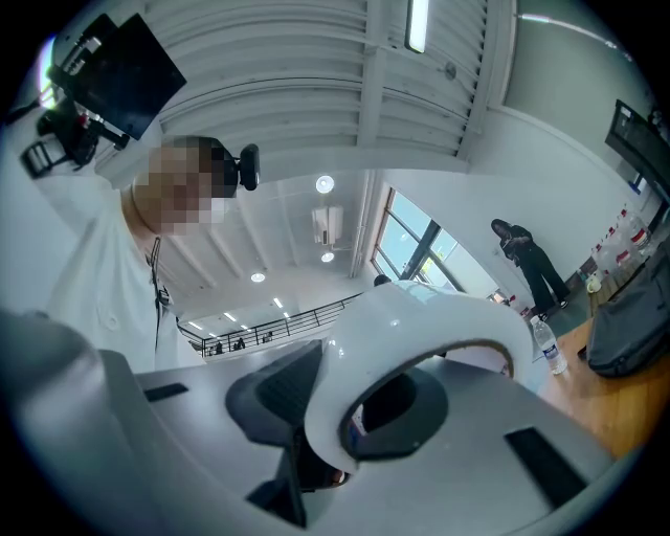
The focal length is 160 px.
Depth to the point at column 354, row 266, please. Answer: 24.3 ft
Is the point at column 349, row 231 more remote from the camera than the point at column 434, row 210? Answer: yes
Could you estimate how far the point at column 302, row 240 is from the camera? Answer: 21.5 ft
How far into the scene is the point at column 215, row 298, counting from the camera? Answer: 21.5 ft
Depth check: which is nearer the camera, the point at column 211, row 262 or the point at column 408, row 270? Answer: the point at column 408, row 270
